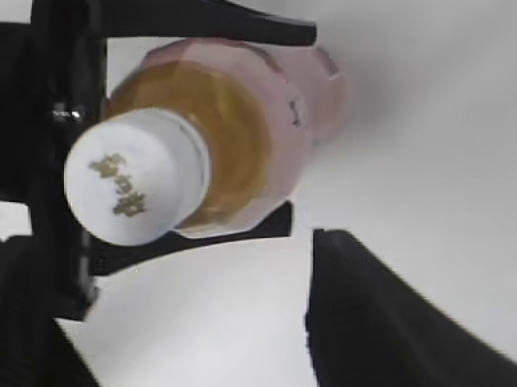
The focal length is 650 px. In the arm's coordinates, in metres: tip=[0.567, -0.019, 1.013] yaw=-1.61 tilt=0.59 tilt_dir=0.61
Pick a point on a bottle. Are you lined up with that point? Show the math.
Bottle: pixel (247, 132)
Where the gripper would land: (290, 224)
Error right in the image ≈ 0.001 m
Error up in the image ≈ 0.029 m
Image right, in the arm's axes = (cos(yaw), sin(yaw)) = (cos(-1.61), sin(-1.61)) = (-0.039, -0.999)
Image up, in the arm's axes = (-sin(yaw), cos(yaw)) = (0.999, -0.039)
Move = error right × image right + error up × image up = 0.001 × (-0.039, -0.999) + 0.029 × (0.999, -0.039) = (0.029, -0.002) m
Goal = tip + move = (0.567, -0.019) + (0.029, -0.002) = (0.596, -0.021) m
Length of the move = √(0.029² + (-0.002)²) = 0.029 m
Lined up (within 0.02 m)? 0.029 ≥ 0.02, so no
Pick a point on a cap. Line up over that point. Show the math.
Cap: pixel (137, 177)
Where the gripper would land: (290, 224)
Error right in the image ≈ -0.014 m
Error up in the image ≈ 0.018 m
Image right, in the arm's axes = (cos(yaw), sin(yaw)) = (cos(-1.61), sin(-1.61)) = (-0.039, -0.999)
Image up, in the arm's axes = (-sin(yaw), cos(yaw)) = (0.999, -0.039)
Move = error right × image right + error up × image up = -0.014 × (-0.039, -0.999) + 0.018 × (0.999, -0.039) = (0.019, 0.013) m
Goal = tip + move = (0.567, -0.019) + (0.019, 0.013) = (0.586, -0.006) m
Length of the move = √(0.019² + 0.013²) = 0.023 m
Lined up before the move (within 0.02 m)? 0.023 ≥ 0.02, so no
